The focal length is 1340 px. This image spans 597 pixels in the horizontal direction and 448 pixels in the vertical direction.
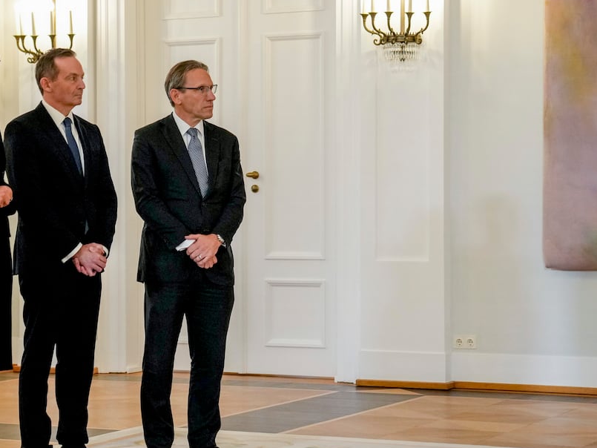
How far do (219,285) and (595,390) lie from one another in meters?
2.95

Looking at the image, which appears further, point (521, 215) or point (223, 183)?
point (521, 215)

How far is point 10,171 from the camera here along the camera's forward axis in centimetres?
440

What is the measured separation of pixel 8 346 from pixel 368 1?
3.89 metres

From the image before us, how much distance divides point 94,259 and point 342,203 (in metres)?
3.26

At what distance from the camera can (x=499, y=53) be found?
285 inches

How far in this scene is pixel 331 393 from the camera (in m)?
7.07

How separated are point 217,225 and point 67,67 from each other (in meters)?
0.78

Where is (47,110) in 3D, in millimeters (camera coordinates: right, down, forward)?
(-848, -382, 4468)

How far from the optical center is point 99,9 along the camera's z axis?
805cm

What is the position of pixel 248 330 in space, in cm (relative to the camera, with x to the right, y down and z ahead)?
(-30, 63, 793)

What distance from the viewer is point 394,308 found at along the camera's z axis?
7.33 meters

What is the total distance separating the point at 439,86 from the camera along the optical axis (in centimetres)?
722

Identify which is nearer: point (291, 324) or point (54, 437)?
point (54, 437)

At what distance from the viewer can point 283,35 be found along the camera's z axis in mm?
7836

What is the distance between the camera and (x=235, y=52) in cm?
794

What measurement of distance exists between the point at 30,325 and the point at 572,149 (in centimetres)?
358

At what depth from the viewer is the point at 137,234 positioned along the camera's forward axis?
26.6 ft

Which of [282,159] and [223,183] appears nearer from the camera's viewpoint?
[223,183]

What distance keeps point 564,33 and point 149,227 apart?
10.4ft

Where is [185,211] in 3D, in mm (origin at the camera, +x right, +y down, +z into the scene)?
(-400, -43, 4695)
